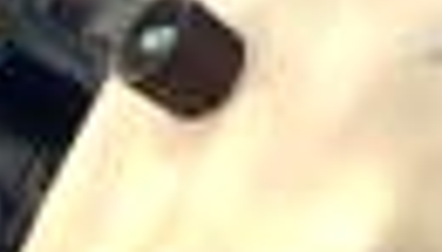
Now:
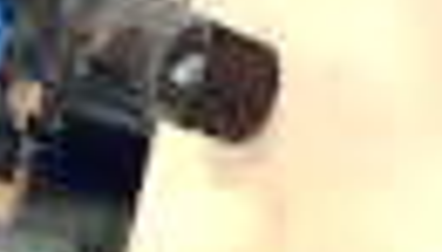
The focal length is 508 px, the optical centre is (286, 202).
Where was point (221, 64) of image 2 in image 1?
[189, 41]
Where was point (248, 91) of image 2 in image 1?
[209, 75]
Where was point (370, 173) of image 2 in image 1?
[306, 181]
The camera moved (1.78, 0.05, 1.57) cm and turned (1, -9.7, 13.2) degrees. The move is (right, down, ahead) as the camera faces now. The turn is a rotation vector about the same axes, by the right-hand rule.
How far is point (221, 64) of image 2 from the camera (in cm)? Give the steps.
In image 1: (189, 41)
Lens distortion: too large to triangulate
Estimated depth ≈ 47.2 cm
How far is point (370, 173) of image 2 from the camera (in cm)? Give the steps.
In image 1: (306, 181)
Lens distortion: small
Corrected for the turn = (306, 181) rotated by (-1, 9.7, -13.2) degrees = (388, 175)
Disparity in x = 388 - 370 = 18 px
Pixels from centre = 388 - 286 = 102 px
Depth = (focal length × move right - pixels from centre × move ahead) / disparity = (508 × 1.78 - 102 × 1.57) / 18 = (904.24 - 160.14) / 18 = 744.1 / 18 = 41.3 cm
